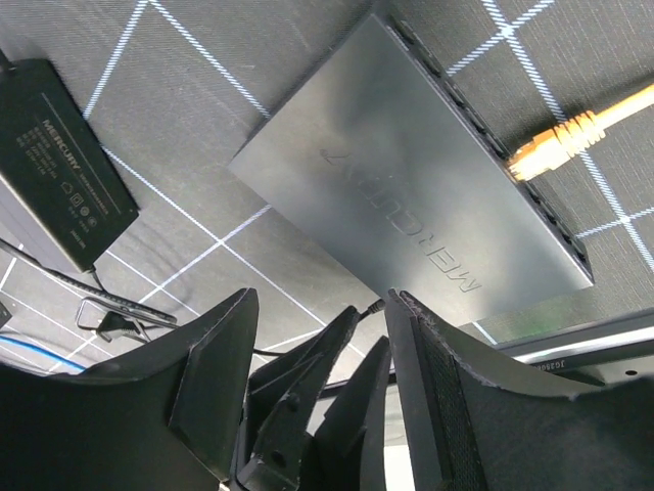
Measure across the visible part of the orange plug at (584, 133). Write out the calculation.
Real span ~ 1.3 cm
Edges: (575, 115), (590, 145)
Span in the image = sqrt((590 - 575)**2 + (145 - 115)**2) = 34 px
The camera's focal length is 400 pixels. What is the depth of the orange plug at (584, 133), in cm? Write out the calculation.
Distance = focal length * real span / span in the image = 400 * 1.3 / 34 = 15.3 cm
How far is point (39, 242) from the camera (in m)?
0.226
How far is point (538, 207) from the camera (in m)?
0.176
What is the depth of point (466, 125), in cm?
15.5
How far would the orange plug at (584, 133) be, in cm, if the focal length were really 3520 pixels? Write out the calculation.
Distance = focal length * real span / span in the image = 3520 * 1.3 / 34 = 134.6 cm
